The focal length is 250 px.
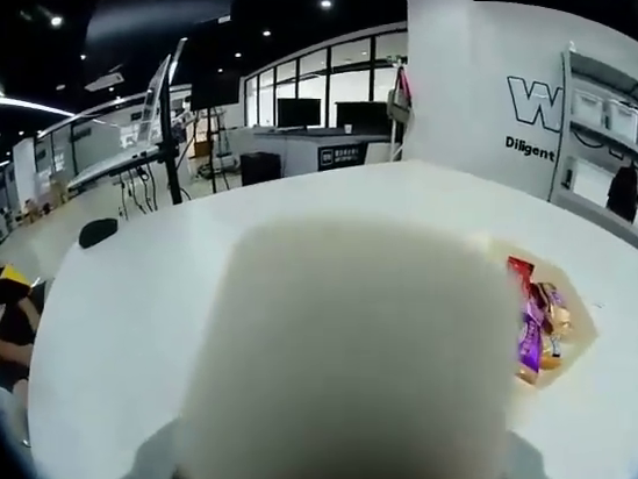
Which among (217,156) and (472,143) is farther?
(217,156)

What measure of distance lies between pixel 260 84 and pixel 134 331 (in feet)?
20.135

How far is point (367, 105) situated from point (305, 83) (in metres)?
1.793

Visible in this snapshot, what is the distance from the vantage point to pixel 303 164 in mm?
2093

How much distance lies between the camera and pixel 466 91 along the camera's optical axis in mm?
1691

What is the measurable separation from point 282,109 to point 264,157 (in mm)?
563

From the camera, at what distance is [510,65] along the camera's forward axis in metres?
1.261

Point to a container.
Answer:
[557, 330]

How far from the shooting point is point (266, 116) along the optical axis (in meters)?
5.072

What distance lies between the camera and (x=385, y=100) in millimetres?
2949

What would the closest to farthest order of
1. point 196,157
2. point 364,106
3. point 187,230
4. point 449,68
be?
point 187,230
point 449,68
point 364,106
point 196,157

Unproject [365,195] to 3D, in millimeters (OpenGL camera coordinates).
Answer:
(93, 88, -481)

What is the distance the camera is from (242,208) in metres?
0.430

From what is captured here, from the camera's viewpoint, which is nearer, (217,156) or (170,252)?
(170,252)

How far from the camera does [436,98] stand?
1912 mm

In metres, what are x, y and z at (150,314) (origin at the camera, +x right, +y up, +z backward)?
(-0.167, -0.073, -0.191)

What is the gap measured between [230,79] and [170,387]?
2587 mm

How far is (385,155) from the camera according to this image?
90.16 inches
